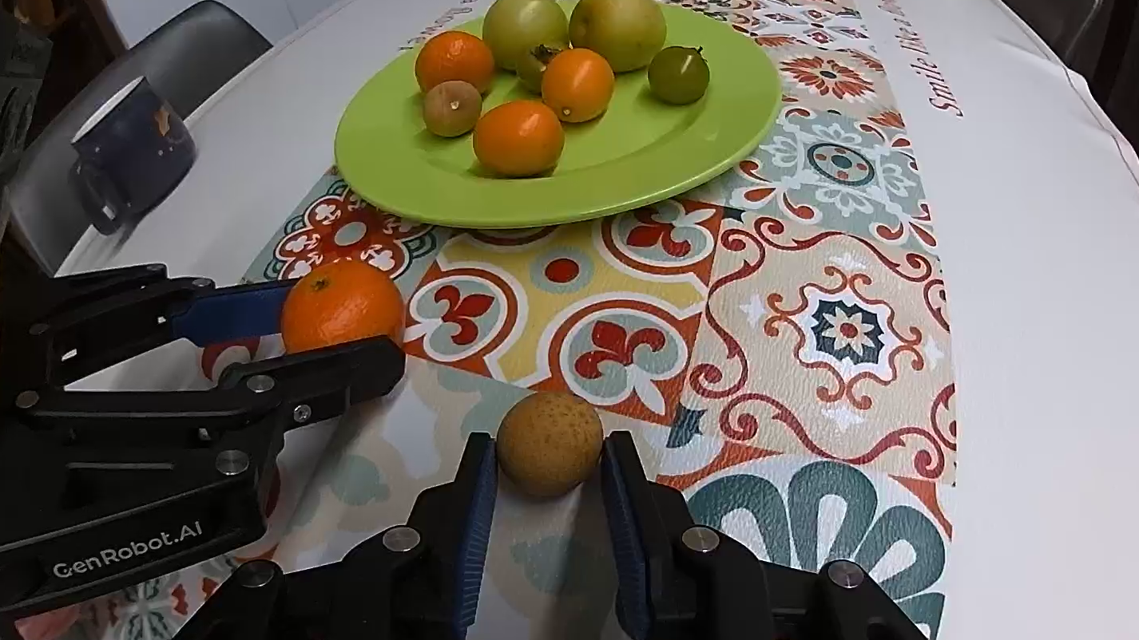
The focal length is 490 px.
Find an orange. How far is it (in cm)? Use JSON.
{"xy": [517, 140], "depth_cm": 17.5}
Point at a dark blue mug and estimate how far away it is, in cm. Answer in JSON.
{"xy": [135, 176], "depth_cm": 24.5}
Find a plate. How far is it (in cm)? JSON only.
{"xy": [645, 152], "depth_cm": 18.7}
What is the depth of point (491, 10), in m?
0.23
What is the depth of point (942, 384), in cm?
11.8
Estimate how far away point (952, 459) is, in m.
0.10
